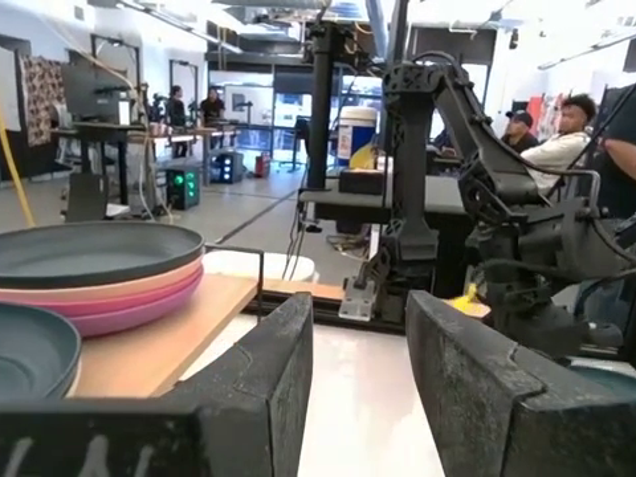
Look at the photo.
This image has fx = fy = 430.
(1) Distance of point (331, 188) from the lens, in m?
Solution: 1.096
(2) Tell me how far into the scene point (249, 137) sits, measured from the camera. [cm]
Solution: 519.3
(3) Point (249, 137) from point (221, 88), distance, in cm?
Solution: 63.7
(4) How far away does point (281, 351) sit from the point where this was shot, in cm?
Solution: 7.3
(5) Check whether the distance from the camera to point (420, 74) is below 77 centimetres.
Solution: yes
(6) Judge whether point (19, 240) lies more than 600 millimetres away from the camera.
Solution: no
